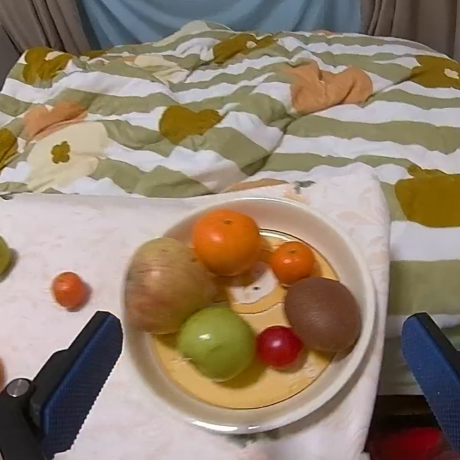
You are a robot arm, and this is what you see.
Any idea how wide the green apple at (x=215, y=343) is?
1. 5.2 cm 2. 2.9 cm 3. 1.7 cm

1

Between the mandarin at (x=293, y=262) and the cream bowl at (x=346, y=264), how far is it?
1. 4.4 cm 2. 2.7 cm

1

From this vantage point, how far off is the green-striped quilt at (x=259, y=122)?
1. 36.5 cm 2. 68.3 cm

2

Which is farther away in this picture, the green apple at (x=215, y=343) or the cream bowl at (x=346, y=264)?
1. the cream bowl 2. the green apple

1

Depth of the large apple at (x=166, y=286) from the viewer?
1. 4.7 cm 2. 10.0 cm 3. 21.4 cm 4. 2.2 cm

3

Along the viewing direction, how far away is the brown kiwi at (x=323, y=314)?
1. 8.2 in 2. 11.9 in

1

